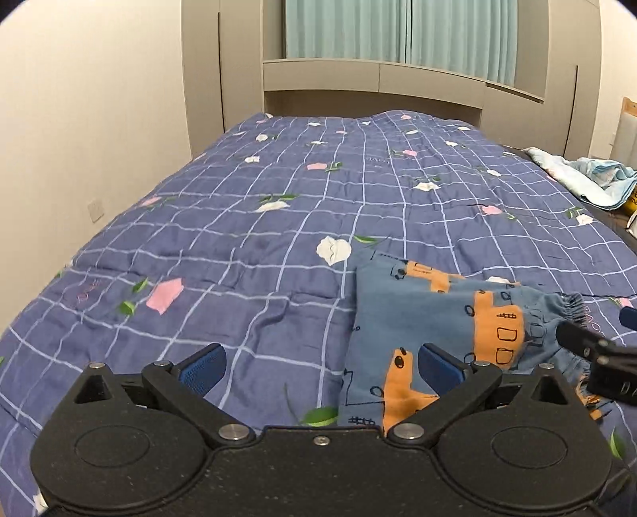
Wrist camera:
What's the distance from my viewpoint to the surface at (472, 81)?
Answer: around 139.8 centimeters
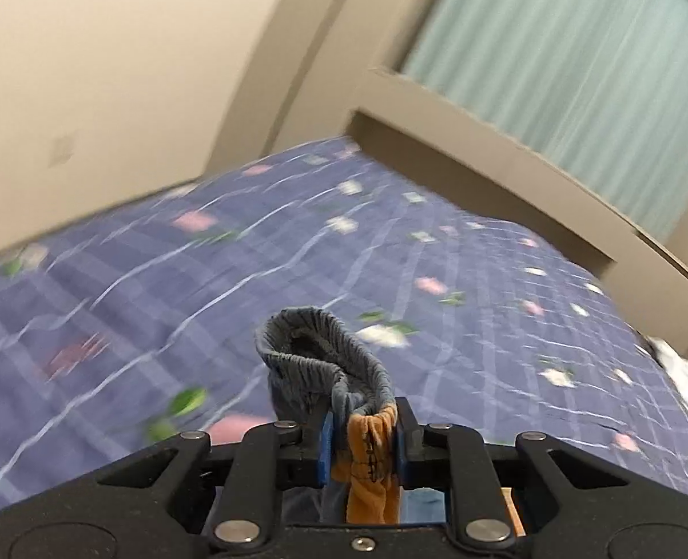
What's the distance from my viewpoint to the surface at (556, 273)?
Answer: around 109.8 centimeters
